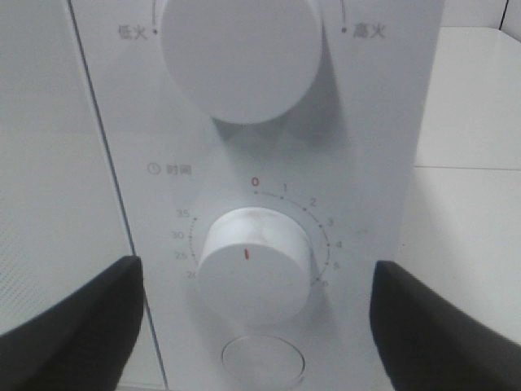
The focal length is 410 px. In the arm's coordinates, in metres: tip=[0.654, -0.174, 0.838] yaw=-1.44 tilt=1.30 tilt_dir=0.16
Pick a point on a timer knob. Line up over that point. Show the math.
Timer knob: pixel (255, 264)
Where the gripper would land: (261, 287)
Gap right in the image ≈ -0.001 m
Gap up in the image ≈ 0.004 m
Image right, in the arm's axes = (cos(yaw), sin(yaw)) = (cos(-1.44), sin(-1.44)) = (0.130, -0.991)
Image up, in the arm's axes = (-sin(yaw), cos(yaw)) = (0.991, 0.130)
Move = gap right × image right + gap up × image up = -0.001 × (0.130, -0.991) + 0.004 × (0.991, 0.130) = (0.004, 0.002) m
New position = tip + move = (0.654, -0.174) + (0.004, 0.002) = (0.658, -0.172) m
Distance to move = √(0.004² + 0.002²) = 0.004 m
Lined up to begin with (within 0.02 m)? 0.004 < 0.02, so yes
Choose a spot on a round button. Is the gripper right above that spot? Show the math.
Round button: pixel (262, 358)
Where the gripper would land: (261, 287)
Gap right in the image ≈ -0.003 m
Gap up in the image ≈ 0.015 m (as if seen from straight overhead; perspective puts the point's pixel below the landing spot)
Image right, in the arm's axes = (cos(yaw), sin(yaw)) = (cos(-1.44), sin(-1.44)) = (0.130, -0.991)
Image up, in the arm's axes = (-sin(yaw), cos(yaw)) = (0.991, 0.130)
Move = gap right × image right + gap up × image up = -0.003 × (0.130, -0.991) + 0.015 × (0.991, 0.130) = (0.014, 0.005) m
New position = tip + move = (0.654, -0.174) + (0.014, 0.005) = (0.668, -0.169) m
Distance to move = √(0.014² + 0.005²) = 0.015 m
Lined up (within 0.02 m)? 0.015 < 0.02, so yes
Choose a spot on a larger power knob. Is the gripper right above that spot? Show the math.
Larger power knob: pixel (241, 48)
Where the gripper would land: (261, 287)
Gap right in the image ≈ 0.000 m
Gap up in the image ≈ 0.009 m
Image right, in the arm's axes = (cos(yaw), sin(yaw)) = (cos(-1.44), sin(-1.44)) = (0.130, -0.991)
Image up, in the arm's axes = (-sin(yaw), cos(yaw)) = (0.991, 0.130)
Move = gap right × image right + gap up × image up = 0.000 × (0.130, -0.991) + 0.009 × (0.991, 0.130) = (0.009, 0.001) m
New position = tip + move = (0.654, -0.174) + (0.009, 0.001) = (0.663, -0.173) m
Distance to move = √(0.009² + 0.001²) = 0.009 m
Lined up (within 0.02 m)? 0.009 < 0.02, so yes
